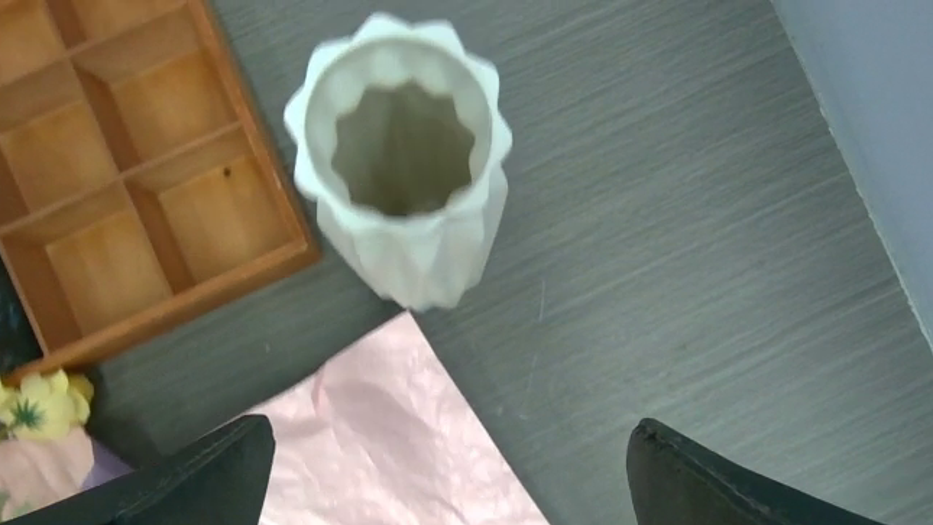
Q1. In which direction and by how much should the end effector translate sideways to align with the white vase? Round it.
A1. Left 2 cm.

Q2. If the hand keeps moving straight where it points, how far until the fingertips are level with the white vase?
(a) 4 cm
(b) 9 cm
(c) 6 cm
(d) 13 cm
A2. (d)

